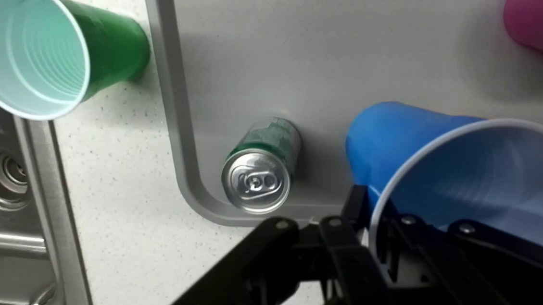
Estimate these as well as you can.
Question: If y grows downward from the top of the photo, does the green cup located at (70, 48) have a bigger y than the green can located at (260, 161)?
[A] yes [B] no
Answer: [B]

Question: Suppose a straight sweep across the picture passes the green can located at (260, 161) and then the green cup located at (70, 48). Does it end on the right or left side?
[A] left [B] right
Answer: [A]

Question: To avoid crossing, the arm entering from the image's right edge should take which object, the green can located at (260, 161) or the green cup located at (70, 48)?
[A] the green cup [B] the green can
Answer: [B]

